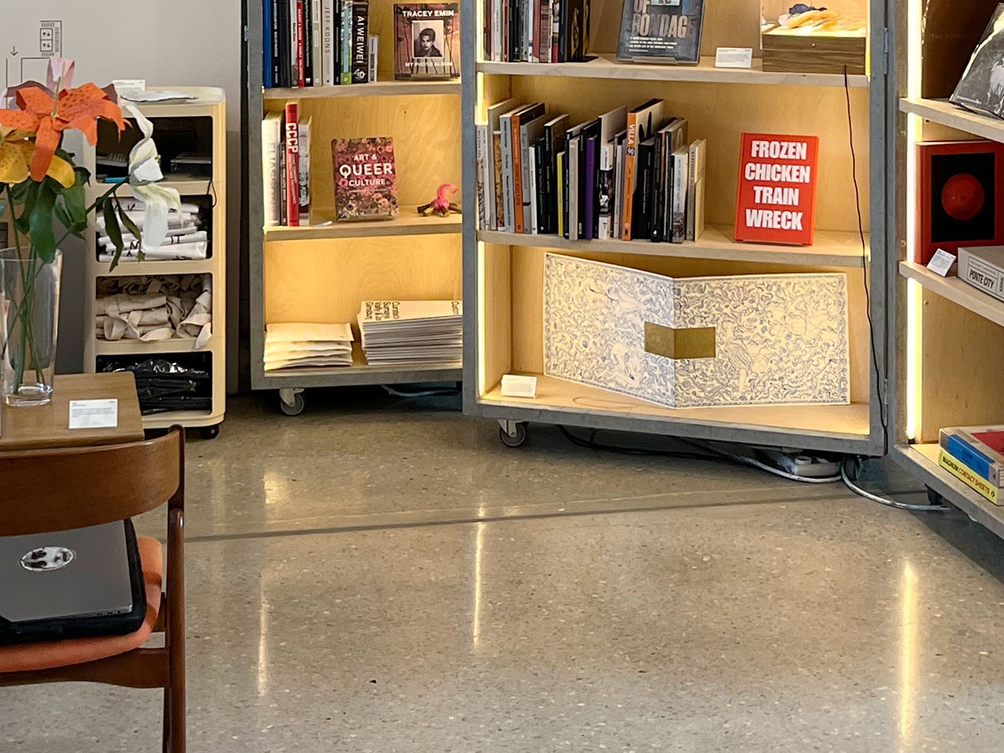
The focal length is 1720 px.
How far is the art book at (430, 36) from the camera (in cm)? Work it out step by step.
Endpoints: (426, 2), (426, 79)
Real span ≈ 23.7 cm
Apparent span = 79 − 2 = 77 px
Distance = focal length × real span / apparent span = 1720 × 23.7 / 77 = 529.4 cm
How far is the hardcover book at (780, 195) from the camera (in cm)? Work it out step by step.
Endpoints: (776, 133), (776, 244)
Real span ≈ 30.1 cm
Apparent span = 244 − 133 = 111 px
Distance = focal length × real span / apparent span = 1720 × 30.1 / 111 = 466.4 cm
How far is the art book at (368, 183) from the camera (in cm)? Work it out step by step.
Endpoints: (364, 137), (364, 220)
Real span ≈ 25.9 cm
Apparent span = 220 − 137 = 83 px
Distance = focal length × real span / apparent span = 1720 × 25.9 / 83 = 536.7 cm
